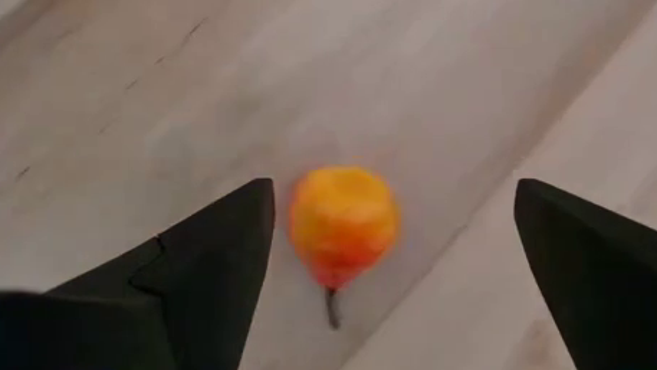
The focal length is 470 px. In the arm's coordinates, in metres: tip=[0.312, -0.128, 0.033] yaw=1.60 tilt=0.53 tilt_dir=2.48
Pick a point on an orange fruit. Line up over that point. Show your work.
Orange fruit: pixel (341, 225)
Spot straight below the gripper: (377, 197)
Error right in the image ≈ -0.010 m
Error up in the image ≈ -0.006 m
Image right, in the arm's axes = (cos(yaw), sin(yaw)) = (cos(1.60), sin(1.60)) = (-0.029, 1.000)
Image up, in the arm's axes = (-sin(yaw), cos(yaw)) = (-1.000, -0.029)
Move = error right × image right + error up × image up = -0.010 × (-0.029, 1.000) + (-0.006) × (-1.000, -0.029) = (0.006, -0.010) m
Goal = tip + move = (0.312, -0.128) + (0.006, -0.010) = (0.318, -0.138) m
Distance to move = √(0.006² + (-0.010)²) = 0.012 m
Already lined up (within 0.02 m)? 0.012 < 0.02, so yes
